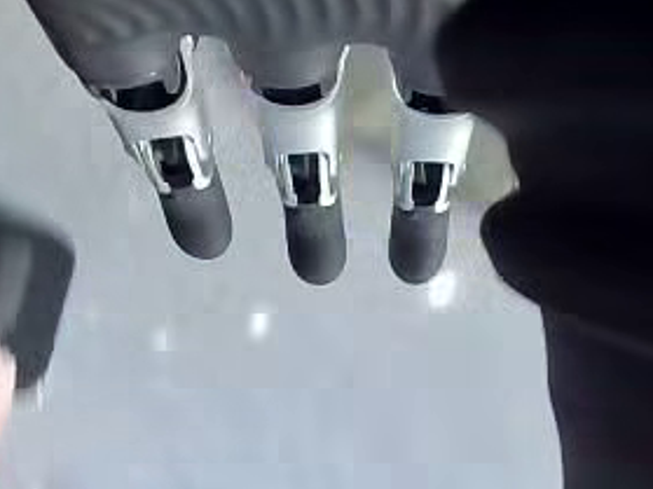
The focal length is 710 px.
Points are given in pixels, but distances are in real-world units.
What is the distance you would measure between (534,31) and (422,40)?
40mm

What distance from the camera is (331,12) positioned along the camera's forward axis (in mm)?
96

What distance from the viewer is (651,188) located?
51mm

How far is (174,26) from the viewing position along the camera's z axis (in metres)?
0.109

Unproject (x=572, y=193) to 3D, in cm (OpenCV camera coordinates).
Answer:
(1.9, -0.4, 5.5)

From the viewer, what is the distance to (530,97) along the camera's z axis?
0.184ft

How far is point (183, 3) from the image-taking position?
104 millimetres

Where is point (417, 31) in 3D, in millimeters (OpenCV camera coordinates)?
(12, -26, 92)

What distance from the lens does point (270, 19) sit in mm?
101

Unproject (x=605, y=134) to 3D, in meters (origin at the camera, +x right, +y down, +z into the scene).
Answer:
(0.020, -0.008, 0.051)

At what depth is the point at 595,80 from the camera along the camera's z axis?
0.167 ft

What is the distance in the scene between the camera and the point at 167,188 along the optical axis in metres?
0.155

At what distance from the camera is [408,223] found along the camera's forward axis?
0.178 m
